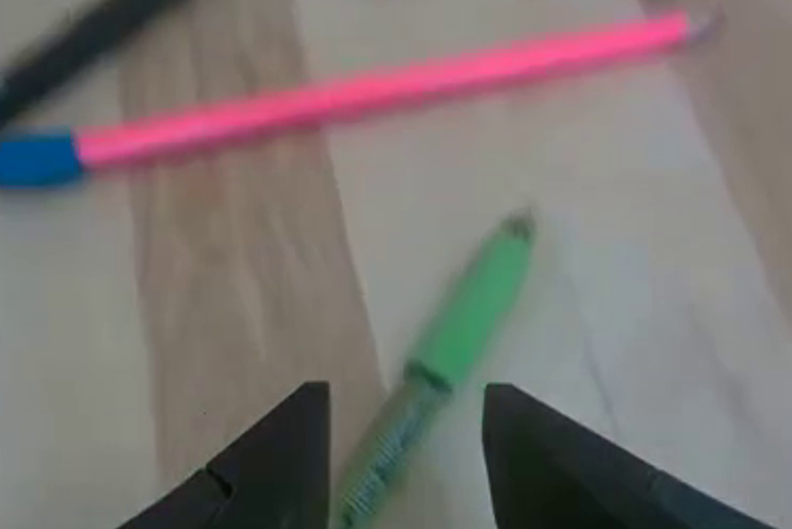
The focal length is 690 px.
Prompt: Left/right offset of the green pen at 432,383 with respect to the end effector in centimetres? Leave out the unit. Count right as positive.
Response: 0.7

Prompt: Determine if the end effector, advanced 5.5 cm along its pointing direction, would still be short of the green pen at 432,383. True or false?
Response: false

